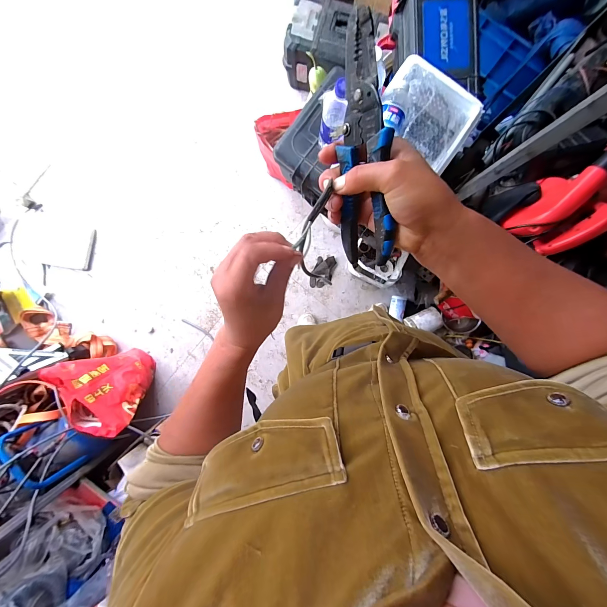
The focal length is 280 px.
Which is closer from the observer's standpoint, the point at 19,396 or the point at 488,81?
the point at 19,396

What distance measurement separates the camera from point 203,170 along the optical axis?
1392 millimetres

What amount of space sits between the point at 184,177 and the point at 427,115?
1168mm

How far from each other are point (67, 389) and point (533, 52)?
2.099m

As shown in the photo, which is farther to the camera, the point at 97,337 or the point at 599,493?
the point at 97,337

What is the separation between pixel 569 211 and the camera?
2.036 ft

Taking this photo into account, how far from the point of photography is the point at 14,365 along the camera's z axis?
1103mm

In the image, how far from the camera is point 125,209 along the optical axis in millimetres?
1386

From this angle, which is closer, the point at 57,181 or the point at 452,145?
the point at 452,145

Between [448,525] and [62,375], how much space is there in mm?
1302

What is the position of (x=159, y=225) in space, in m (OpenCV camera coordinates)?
(-0.693, -0.377, 1.375)

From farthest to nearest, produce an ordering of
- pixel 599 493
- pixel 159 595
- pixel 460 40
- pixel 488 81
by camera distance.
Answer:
pixel 488 81 → pixel 460 40 → pixel 159 595 → pixel 599 493

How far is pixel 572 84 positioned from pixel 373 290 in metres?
0.867

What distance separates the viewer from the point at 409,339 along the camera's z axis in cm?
29.5

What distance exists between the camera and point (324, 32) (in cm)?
115.7

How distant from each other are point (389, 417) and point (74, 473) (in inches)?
54.51

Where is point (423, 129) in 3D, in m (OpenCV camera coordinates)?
(0.278, -0.399, 0.639)

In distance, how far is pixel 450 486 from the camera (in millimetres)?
154

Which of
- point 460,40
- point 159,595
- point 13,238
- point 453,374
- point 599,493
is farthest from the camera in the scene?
point 13,238

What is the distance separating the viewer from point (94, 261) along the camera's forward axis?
137.4cm

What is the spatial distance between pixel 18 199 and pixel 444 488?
1.964m

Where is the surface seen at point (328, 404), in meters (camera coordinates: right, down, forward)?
(0.021, 0.081, 0.222)

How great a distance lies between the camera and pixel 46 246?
4.481ft
